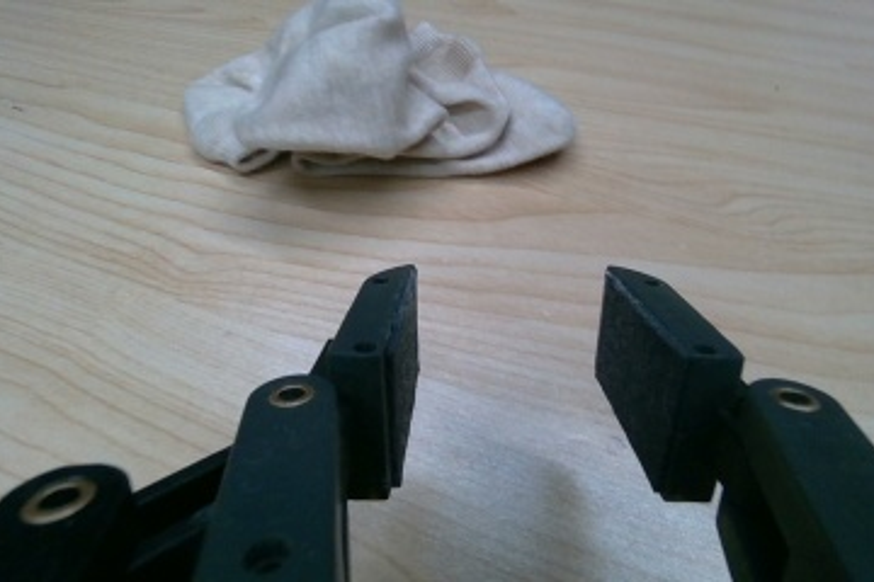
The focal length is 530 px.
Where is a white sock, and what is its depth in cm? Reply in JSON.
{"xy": [360, 95], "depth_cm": 16.0}
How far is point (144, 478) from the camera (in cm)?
11.4
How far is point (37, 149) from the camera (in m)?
0.199
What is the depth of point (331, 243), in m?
0.167
